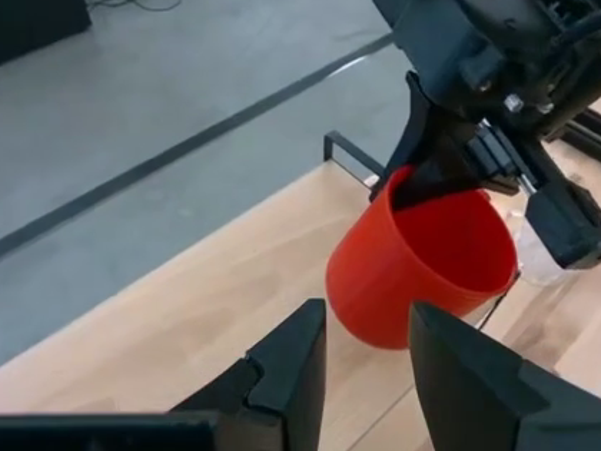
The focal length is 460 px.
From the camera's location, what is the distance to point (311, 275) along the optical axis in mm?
362

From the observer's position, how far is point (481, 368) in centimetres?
6.9

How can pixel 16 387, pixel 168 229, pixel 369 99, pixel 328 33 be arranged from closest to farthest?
pixel 16 387 < pixel 168 229 < pixel 369 99 < pixel 328 33

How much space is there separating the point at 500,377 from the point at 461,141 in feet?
0.629

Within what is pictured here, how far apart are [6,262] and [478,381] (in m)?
1.727

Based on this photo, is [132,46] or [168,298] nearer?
[168,298]

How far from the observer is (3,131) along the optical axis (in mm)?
1876

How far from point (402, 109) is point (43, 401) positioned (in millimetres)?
1865

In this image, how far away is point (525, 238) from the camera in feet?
1.840

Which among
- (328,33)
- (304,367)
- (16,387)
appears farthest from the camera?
(328,33)

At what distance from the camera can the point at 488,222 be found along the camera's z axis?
26.9cm

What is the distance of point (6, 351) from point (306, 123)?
1.281 m

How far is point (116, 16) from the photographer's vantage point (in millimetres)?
2399

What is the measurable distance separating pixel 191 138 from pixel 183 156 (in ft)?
0.337

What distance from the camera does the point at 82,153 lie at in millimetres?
1794

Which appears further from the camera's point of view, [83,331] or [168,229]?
[168,229]

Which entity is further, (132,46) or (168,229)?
(132,46)

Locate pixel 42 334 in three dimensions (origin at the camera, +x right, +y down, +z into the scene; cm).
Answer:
(-73.4, 31.1, 134.7)

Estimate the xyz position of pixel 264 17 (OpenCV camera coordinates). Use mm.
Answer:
(-184, -1066, 2418)

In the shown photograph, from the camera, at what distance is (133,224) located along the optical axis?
5.218 ft

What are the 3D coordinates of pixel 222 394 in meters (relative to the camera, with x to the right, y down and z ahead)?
(-0.010, 0.023, 0.063)

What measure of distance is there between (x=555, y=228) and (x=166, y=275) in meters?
0.278

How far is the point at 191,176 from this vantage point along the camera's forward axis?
171.9 cm
